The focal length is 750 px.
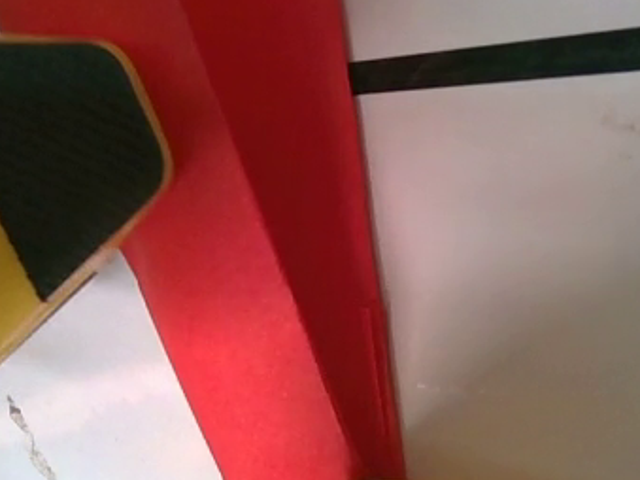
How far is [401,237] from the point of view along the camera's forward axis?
8.9cm

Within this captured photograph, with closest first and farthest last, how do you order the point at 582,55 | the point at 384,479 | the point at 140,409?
the point at 582,55, the point at 384,479, the point at 140,409

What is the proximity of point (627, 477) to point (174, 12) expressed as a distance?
3.03 inches

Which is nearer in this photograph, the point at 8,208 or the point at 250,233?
the point at 8,208

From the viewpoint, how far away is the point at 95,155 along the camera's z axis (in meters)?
0.078

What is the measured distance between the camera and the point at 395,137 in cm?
8.8

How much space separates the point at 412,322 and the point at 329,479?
2.5 cm

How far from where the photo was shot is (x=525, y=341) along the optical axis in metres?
0.079

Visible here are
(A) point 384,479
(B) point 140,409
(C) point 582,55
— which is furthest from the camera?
(B) point 140,409

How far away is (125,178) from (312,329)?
1.19 inches

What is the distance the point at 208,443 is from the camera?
0.114 meters

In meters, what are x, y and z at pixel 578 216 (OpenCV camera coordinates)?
(0.026, -0.002, 0.073)

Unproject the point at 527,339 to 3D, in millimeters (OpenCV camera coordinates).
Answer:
(22, 11, 79)

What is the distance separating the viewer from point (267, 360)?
0.101 m

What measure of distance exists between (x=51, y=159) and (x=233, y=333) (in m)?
0.038

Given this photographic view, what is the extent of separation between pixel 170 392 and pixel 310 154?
0.055 m

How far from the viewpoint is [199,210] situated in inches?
4.05

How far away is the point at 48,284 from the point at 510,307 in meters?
0.049

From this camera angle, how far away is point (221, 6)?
0.094 meters

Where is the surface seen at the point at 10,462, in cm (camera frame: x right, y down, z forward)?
(-7.0, 5.1, 17.2)

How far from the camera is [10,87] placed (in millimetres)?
74

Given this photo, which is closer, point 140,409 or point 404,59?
point 404,59

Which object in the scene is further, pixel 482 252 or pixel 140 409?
pixel 140 409
